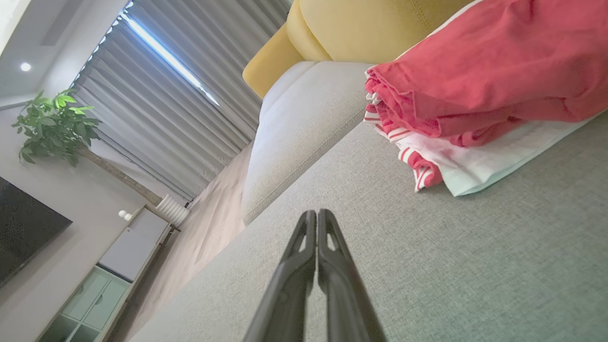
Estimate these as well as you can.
point x=475, y=24 range from camera: 20.5cm
point x=65, y=56 depth (from camera): 322.9cm
point x=456, y=37 depth estimate: 19.9cm
closer one (point x=515, y=231, point x=406, y=285): point x=515, y=231
point x=475, y=24 to point x=450, y=269 straight line: 18.8cm
point x=450, y=269 camera distance: 15.2cm
viewer distance to point x=44, y=322: 175.6cm
